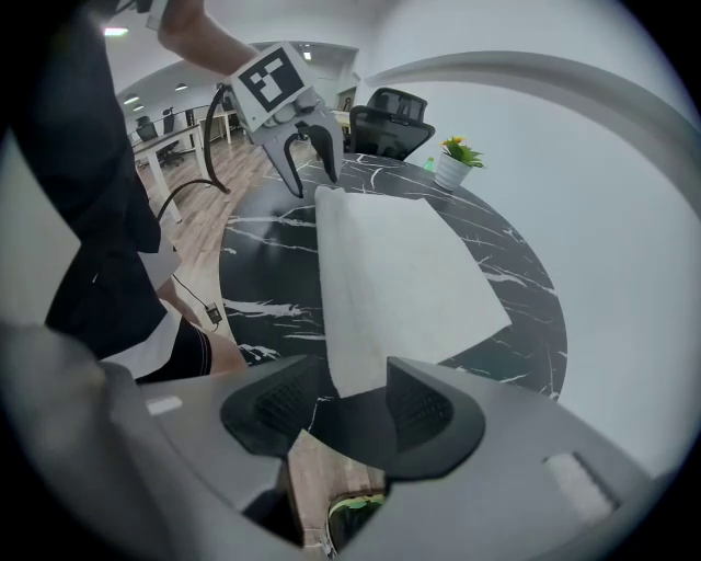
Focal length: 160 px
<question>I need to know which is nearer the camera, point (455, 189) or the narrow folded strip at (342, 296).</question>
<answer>narrow folded strip at (342, 296)</answer>
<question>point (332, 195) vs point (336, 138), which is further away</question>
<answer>point (332, 195)</answer>
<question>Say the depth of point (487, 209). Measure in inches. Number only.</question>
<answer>17.9</answer>
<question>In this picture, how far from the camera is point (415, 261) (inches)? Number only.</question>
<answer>8.6</answer>
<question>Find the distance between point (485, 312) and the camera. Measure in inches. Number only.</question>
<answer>7.4</answer>
